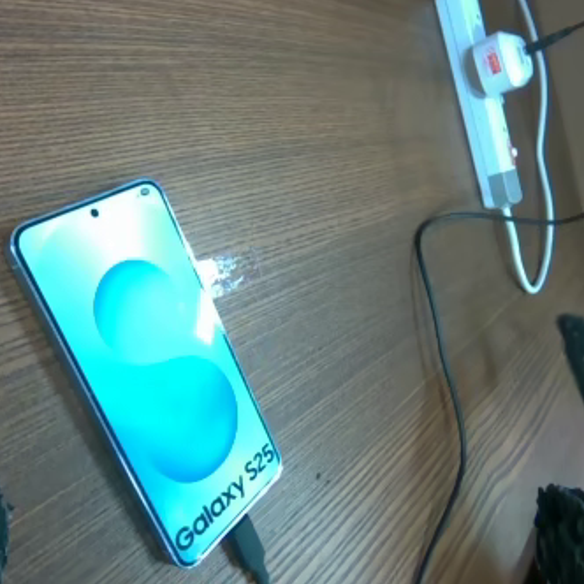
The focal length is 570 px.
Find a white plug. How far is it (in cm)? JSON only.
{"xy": [502, 62], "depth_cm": 49.0}
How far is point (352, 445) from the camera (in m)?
0.33
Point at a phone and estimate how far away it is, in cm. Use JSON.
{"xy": [102, 262], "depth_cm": 21.2}
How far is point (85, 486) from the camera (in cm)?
20.3
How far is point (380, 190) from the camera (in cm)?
39.3
